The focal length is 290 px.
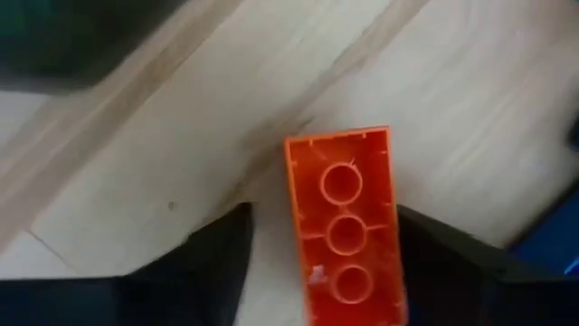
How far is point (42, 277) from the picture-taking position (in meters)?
0.094

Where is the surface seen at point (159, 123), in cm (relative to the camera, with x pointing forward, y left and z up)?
(9.3, 4.2, 1.3)

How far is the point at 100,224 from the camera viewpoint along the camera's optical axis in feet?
0.308

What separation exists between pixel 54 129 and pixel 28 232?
0.034 meters

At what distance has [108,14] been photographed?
89 millimetres

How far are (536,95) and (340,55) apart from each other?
72mm

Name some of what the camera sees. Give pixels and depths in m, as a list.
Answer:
- orange block (344, 225): 0.079 m

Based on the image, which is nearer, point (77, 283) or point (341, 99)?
point (77, 283)

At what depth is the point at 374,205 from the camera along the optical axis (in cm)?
8.0

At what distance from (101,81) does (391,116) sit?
94mm

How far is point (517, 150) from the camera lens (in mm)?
104

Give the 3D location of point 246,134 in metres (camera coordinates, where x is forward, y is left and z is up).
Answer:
(0.096, 0.014, 0.010)

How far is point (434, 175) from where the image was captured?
102 millimetres

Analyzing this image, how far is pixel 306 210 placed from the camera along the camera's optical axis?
8.0cm

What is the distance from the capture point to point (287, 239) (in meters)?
0.101

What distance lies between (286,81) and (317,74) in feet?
0.035
